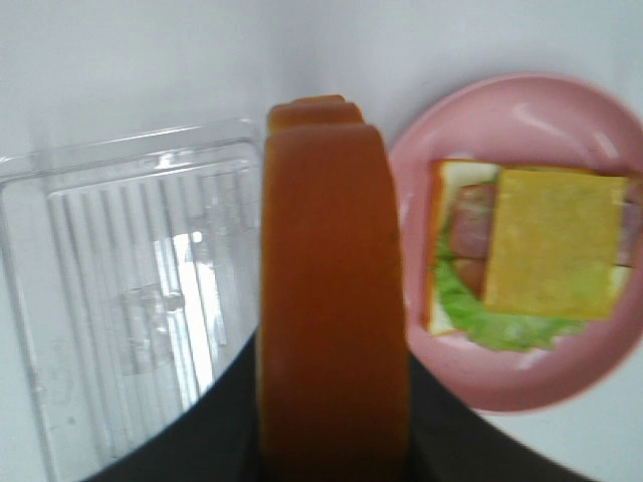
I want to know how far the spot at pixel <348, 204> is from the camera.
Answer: Approximately 2.7 inches.
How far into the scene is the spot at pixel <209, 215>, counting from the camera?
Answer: Approximately 11.9 inches.
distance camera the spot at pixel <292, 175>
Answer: Approximately 2.7 inches.
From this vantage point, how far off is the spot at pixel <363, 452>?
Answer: Approximately 2.5 inches.
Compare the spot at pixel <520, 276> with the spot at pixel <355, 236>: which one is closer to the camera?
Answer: The spot at pixel <355, 236>.
